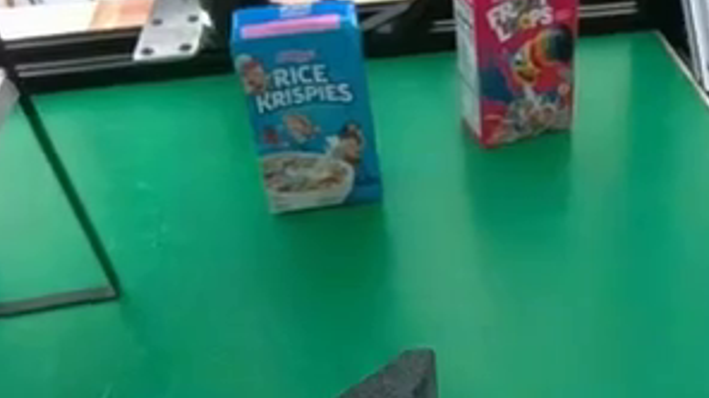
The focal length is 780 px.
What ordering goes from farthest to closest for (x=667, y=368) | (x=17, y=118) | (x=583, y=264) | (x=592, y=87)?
1. (x=17, y=118)
2. (x=592, y=87)
3. (x=583, y=264)
4. (x=667, y=368)

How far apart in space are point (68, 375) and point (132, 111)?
0.855 ft

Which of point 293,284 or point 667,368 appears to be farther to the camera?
point 293,284

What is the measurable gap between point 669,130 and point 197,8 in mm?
424

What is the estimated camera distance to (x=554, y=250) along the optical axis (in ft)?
1.510

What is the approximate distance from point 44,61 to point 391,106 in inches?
11.78

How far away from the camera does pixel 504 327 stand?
1.376 ft

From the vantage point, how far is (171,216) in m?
0.539

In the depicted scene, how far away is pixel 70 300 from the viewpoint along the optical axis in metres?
0.487

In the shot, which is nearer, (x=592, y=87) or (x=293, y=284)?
(x=293, y=284)

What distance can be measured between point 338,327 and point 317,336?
0.042ft

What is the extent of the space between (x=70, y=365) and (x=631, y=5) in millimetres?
522

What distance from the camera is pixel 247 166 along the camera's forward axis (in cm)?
57.2

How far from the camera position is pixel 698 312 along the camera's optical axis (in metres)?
0.403

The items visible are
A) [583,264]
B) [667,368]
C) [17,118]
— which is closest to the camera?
[667,368]

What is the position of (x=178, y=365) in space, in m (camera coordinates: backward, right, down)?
(-0.437, -0.091, 0.089)

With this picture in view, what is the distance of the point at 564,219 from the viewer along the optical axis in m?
0.481

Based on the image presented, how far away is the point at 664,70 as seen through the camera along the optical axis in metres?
0.606

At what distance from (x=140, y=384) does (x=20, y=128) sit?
29.9 cm

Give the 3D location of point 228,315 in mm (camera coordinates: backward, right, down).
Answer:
(-460, -68, 66)

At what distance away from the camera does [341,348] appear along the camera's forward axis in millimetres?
426

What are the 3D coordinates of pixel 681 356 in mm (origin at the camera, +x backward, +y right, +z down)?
(-383, 172, 83)

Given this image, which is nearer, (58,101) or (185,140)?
(185,140)
